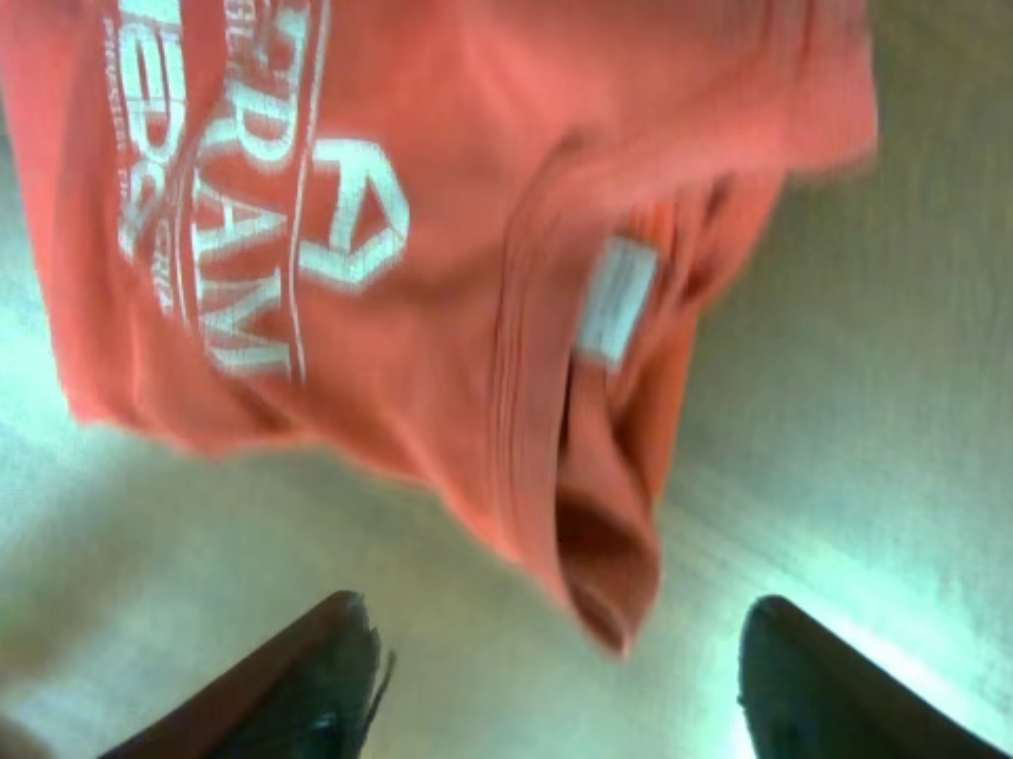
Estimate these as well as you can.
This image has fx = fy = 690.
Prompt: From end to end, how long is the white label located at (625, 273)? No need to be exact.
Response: 3cm

